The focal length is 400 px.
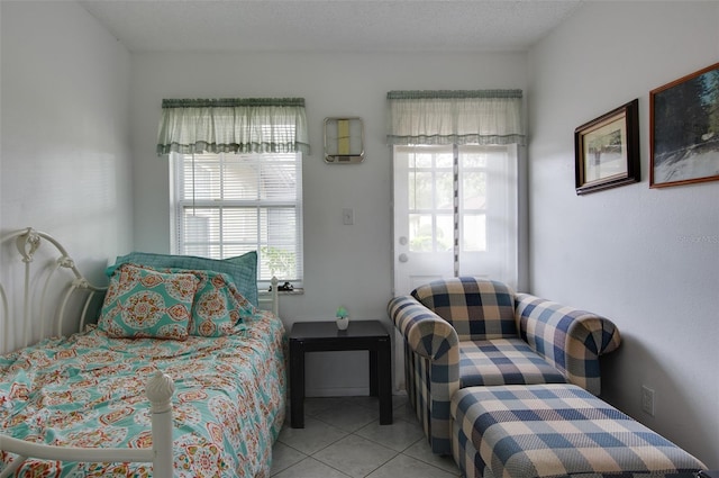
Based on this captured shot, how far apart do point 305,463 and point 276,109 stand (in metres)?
2.15

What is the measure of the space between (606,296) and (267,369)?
1786 millimetres

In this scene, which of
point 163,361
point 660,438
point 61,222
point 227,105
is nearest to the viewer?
point 660,438

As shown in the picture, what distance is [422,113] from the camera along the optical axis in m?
2.77

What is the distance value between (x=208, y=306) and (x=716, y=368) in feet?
7.38

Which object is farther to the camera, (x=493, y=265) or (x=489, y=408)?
(x=493, y=265)

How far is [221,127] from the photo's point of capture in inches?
108

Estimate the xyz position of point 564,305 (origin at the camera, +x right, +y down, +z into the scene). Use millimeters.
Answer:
(1249, 404, 2443)

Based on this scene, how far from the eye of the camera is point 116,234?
100 inches

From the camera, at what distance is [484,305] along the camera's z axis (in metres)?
2.56

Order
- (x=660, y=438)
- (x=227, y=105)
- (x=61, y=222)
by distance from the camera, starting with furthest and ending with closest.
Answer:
(x=227, y=105), (x=61, y=222), (x=660, y=438)

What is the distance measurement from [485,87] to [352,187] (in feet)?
3.90

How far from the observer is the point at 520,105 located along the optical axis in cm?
282

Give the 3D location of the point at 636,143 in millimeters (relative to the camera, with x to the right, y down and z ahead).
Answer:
(1290, -445, 1869)

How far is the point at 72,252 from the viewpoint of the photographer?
2.13 m

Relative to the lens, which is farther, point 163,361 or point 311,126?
point 311,126

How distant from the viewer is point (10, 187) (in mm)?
1723

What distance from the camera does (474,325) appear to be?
8.25ft

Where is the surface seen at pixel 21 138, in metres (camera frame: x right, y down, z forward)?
(-1.50, -0.45, 1.79)

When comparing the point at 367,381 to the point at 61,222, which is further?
the point at 367,381

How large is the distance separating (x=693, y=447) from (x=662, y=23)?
1.76m

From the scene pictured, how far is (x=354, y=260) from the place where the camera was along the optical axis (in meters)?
2.82

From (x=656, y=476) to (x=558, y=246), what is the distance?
4.89ft
